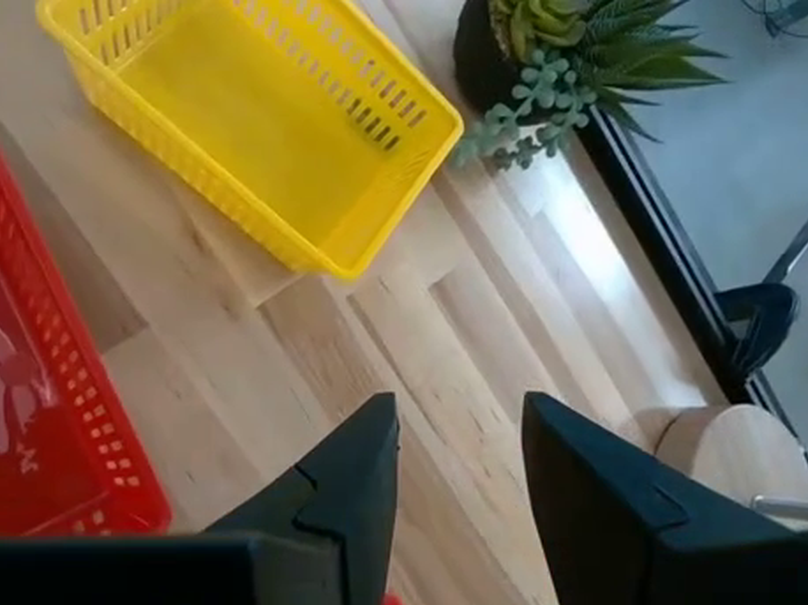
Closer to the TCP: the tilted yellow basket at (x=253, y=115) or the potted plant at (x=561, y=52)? the tilted yellow basket
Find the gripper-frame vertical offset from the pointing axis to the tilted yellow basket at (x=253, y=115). 2.0 inches up
